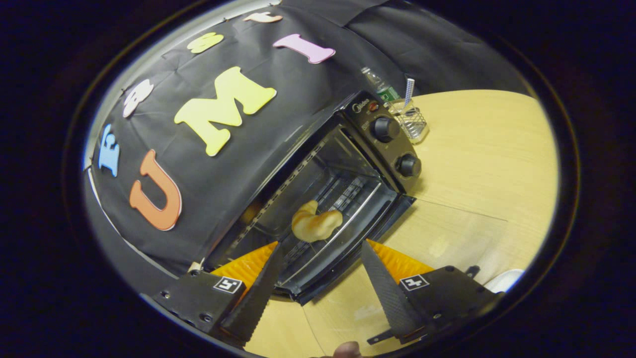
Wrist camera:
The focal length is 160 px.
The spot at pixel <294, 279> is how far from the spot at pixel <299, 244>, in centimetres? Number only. 7.4
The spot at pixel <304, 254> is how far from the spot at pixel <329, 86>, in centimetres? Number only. 66.1
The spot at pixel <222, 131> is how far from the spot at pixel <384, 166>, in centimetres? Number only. 54.6
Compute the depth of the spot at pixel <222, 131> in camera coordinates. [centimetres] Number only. 47.3
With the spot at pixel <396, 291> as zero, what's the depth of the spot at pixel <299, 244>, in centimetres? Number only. 20.0
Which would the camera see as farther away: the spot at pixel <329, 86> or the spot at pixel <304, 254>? spot at pixel <329, 86>
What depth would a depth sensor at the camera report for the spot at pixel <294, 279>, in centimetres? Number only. 20.8
